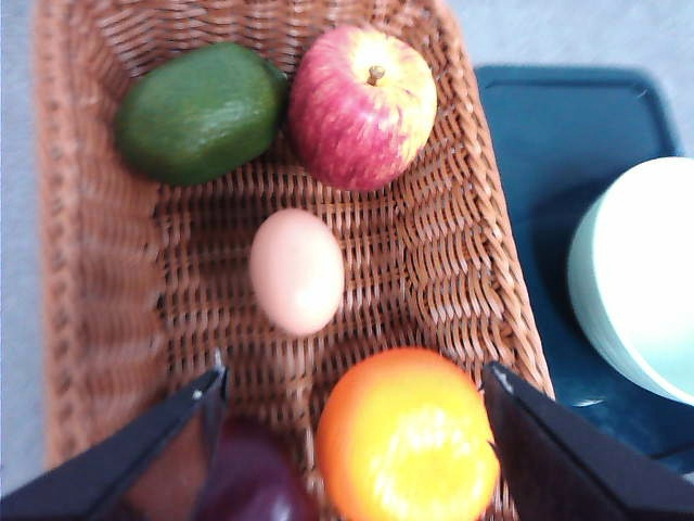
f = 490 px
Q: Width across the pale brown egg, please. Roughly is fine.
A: approx. 4 cm
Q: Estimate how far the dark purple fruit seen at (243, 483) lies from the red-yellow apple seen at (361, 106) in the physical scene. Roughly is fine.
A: approx. 16 cm
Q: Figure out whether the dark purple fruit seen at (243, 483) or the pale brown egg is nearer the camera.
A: the dark purple fruit
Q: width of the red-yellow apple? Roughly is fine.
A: approx. 7 cm
